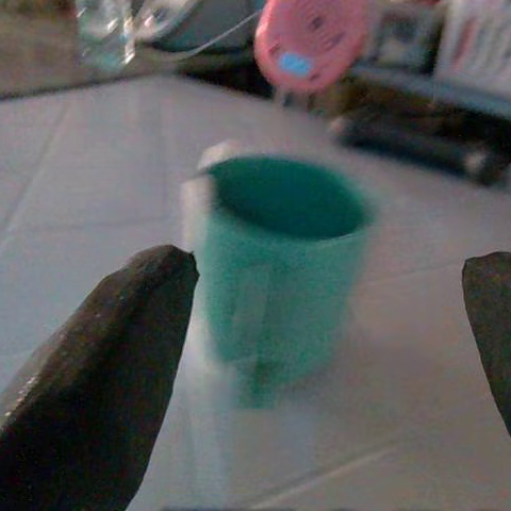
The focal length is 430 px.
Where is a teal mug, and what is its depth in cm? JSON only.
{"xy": [280, 254], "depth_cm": 14.8}
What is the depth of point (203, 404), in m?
0.197
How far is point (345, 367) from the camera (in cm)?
22.8
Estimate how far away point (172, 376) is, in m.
0.089
